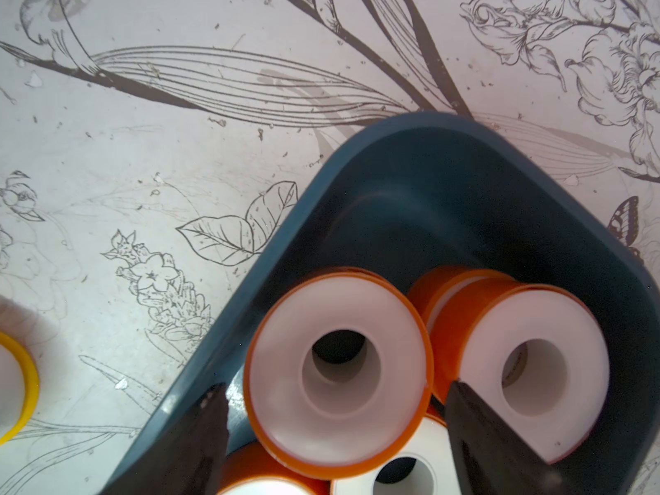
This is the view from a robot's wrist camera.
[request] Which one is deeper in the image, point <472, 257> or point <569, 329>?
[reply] Point <472, 257>.
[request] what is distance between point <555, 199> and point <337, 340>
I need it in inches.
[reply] 4.7in.
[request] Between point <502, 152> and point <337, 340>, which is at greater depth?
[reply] Point <337, 340>.
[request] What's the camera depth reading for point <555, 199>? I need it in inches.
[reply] 4.0in.
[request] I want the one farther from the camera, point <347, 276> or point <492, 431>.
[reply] Point <347, 276>.
